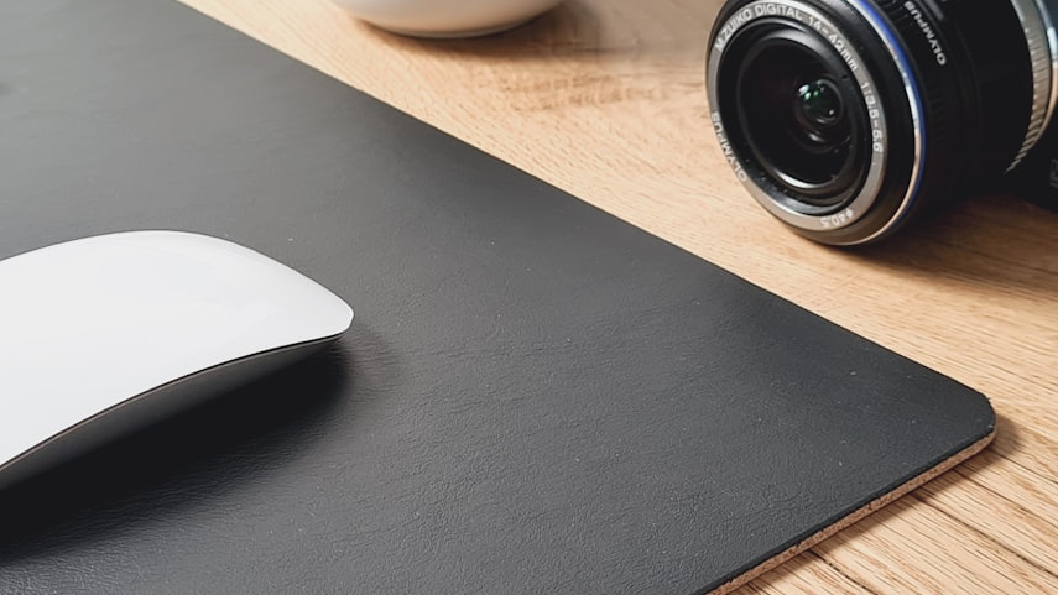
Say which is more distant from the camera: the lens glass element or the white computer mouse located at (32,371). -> The lens glass element.
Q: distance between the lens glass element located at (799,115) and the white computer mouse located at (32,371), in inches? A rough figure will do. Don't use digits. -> Six inches.
